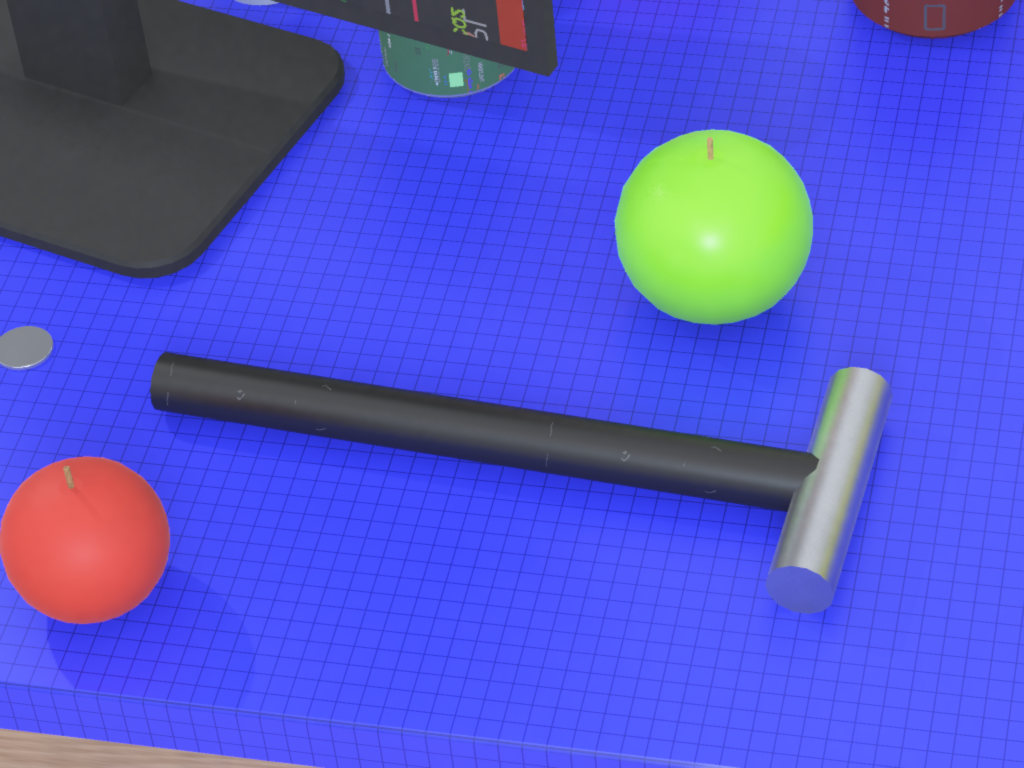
Straight-line distance, the spot at [150, 240] to the coin at [25, 347]: 8 cm.
The spot at [299, 5] is at a depth of 132 cm.
Seen from the camera, the hammer at [581, 449] lies at a depth of 125 cm.
The spot at [14, 105] lies at roughly 145 cm from the camera.
In the real scene, the spot at [240, 143] and the hammer at [581, 449] are separated by 26 cm, point to point.
In this image, the depth of the coin at [25, 347] is roughly 134 cm.
Relative to the camera, the spot at [696, 478] sits at a depth of 124 cm.
The estimated depth of the spot at [240, 143] from the camera is 142 cm.
